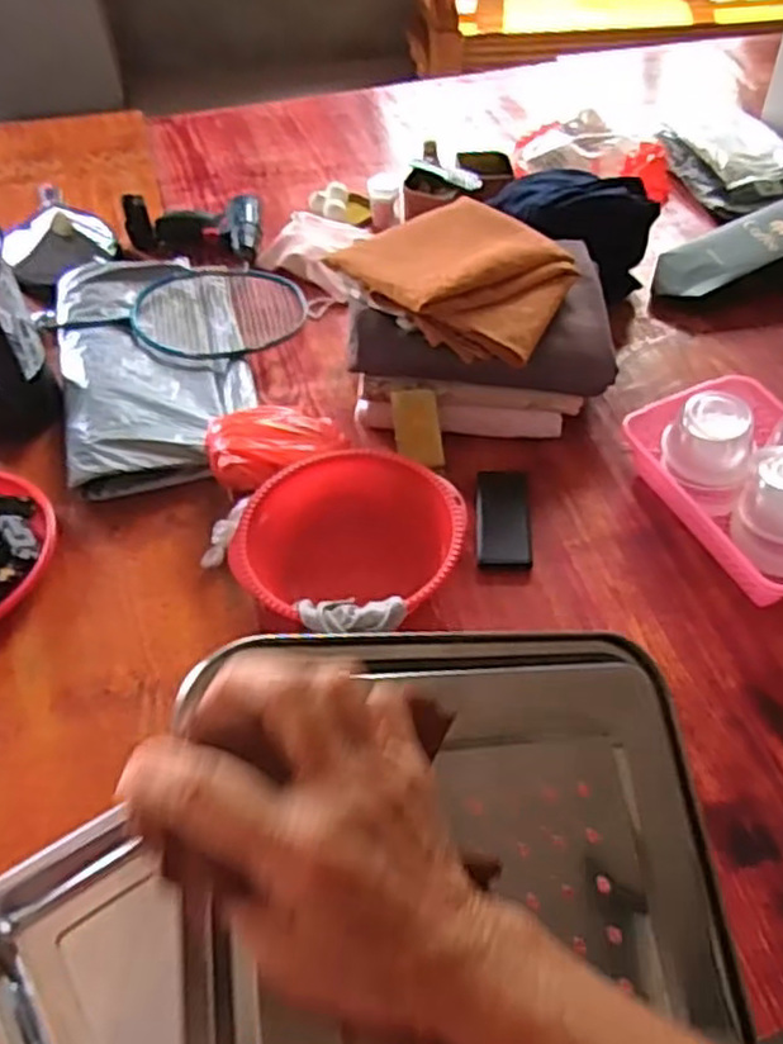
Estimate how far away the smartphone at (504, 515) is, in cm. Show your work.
Opposite edges: (503, 470), (504, 571)
Real size parallel to the image plane: about 12.3 cm
Size in the image = sqrt((504 - 503)^2 + (571 - 470)^2) = 101 px
Focal length: about 830 px
Depth = focal length * real size / size in the image = 830 * 12.3 / 101 = 101.1 cm
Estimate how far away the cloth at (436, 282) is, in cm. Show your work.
Opposite edges: (337, 251), (526, 363)
Real size parallel to the image plane: about 27.8 cm
Size in the image = sqrt((526 - 337)^2 + (363 - 251)^2) = 220 px
Depth = focal length * real size / size in the image = 830 * 27.8 / 220 = 104.9 cm
